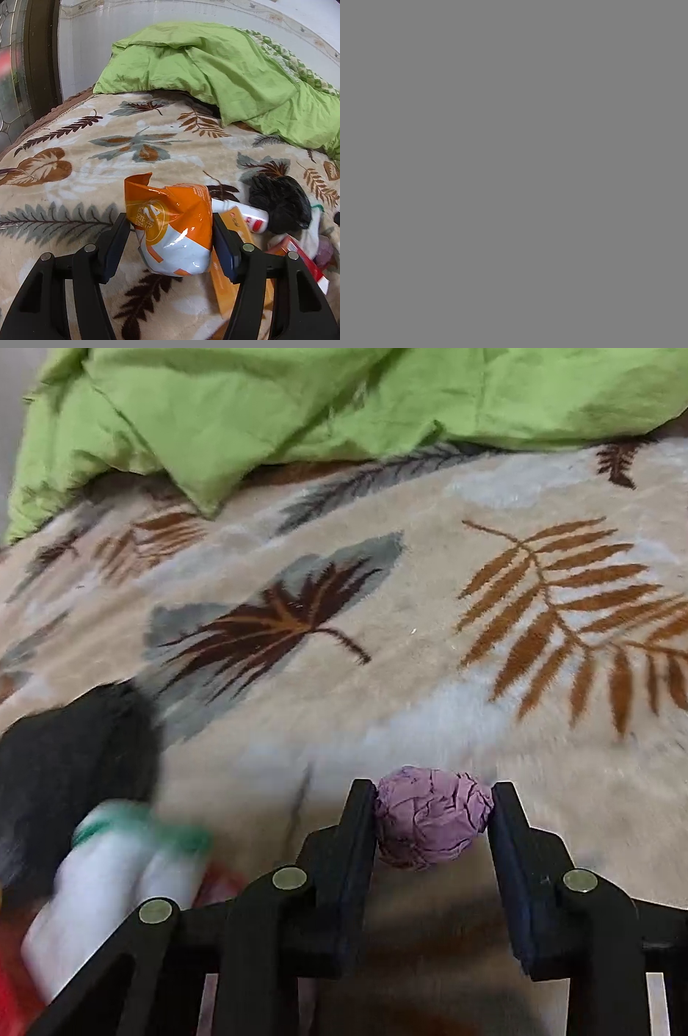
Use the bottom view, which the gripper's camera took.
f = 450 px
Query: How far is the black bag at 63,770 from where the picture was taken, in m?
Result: Around 0.136 m
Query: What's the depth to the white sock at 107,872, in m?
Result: Around 0.114 m
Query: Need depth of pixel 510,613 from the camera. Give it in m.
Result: Around 0.196 m
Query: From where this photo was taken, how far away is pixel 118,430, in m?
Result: Around 0.317 m
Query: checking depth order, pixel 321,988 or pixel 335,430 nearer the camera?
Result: Pixel 321,988
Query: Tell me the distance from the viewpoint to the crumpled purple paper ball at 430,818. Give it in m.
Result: Around 0.109 m
